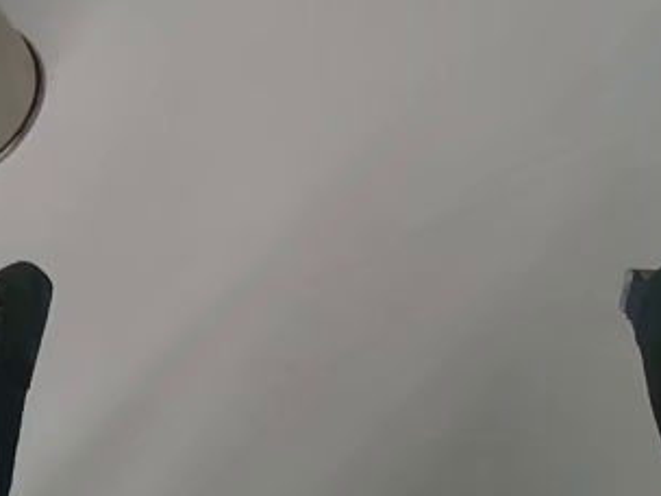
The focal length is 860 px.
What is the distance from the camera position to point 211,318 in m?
0.207

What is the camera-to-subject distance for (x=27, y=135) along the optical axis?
0.243 metres

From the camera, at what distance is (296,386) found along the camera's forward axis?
19.3cm

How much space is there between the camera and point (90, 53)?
25.3 cm
